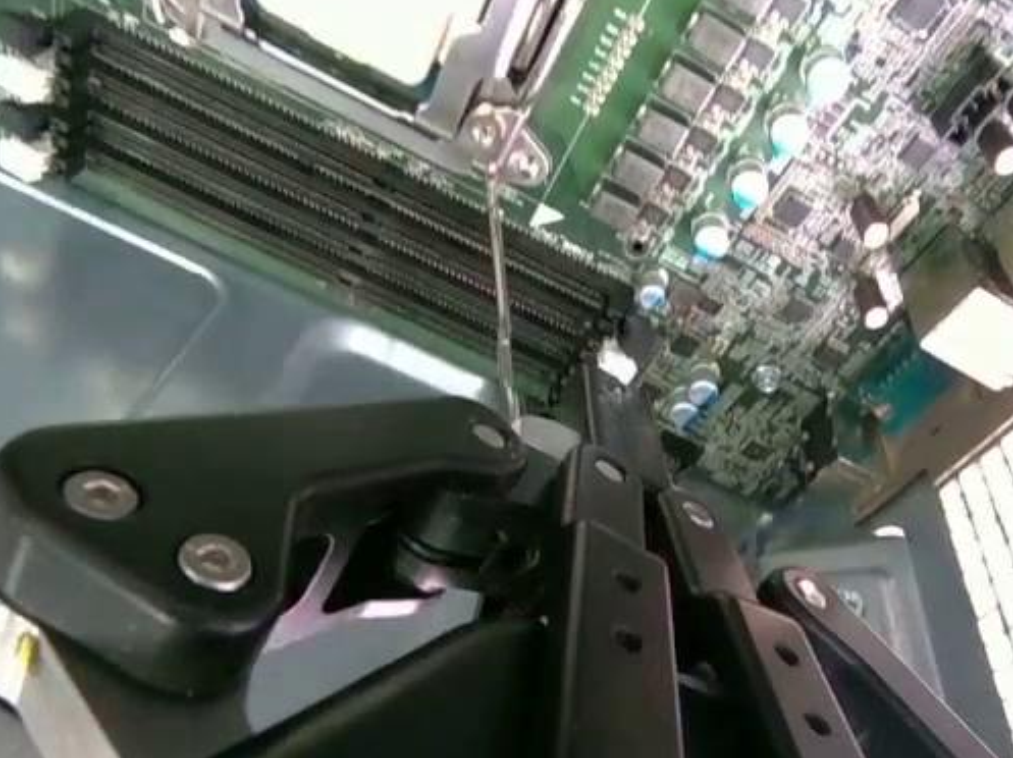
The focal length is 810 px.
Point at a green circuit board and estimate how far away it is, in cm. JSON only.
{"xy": [773, 304], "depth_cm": 20.6}
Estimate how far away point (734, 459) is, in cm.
24.4
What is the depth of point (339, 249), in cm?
21.0
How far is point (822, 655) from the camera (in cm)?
11.2
